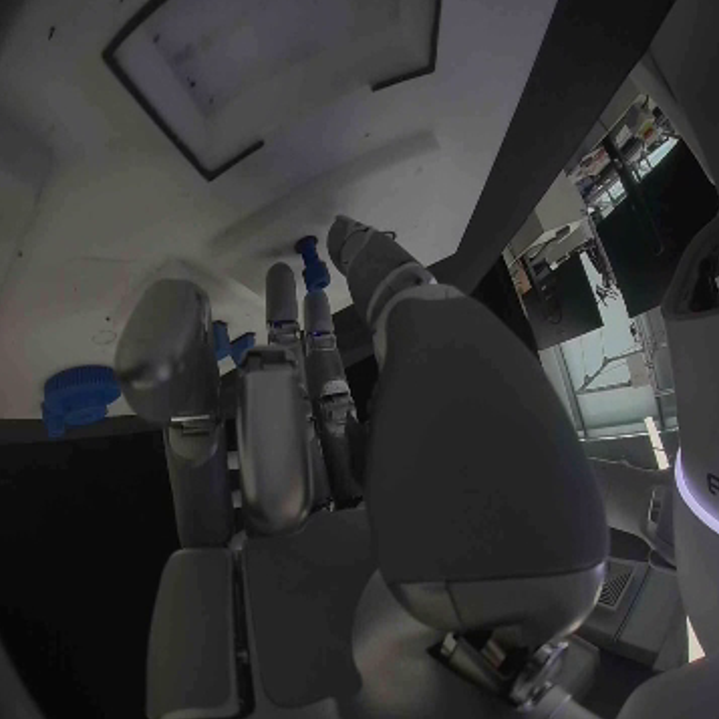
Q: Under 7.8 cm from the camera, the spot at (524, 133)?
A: no
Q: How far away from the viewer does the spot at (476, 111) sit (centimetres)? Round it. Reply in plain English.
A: I'd estimate 10 cm.
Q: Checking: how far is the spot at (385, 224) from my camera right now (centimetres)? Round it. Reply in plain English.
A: About 15 cm.
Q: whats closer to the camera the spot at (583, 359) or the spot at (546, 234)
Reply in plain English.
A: Looks like the spot at (546, 234).
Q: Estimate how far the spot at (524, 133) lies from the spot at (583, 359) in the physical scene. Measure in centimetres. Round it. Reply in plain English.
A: It's about 420 cm.
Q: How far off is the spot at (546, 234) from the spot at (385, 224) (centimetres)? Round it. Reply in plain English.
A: About 149 cm.
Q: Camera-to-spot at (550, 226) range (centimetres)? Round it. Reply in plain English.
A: Looks like 113 cm.
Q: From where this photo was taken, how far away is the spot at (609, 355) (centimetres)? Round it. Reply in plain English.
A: Estimated at 262 cm.
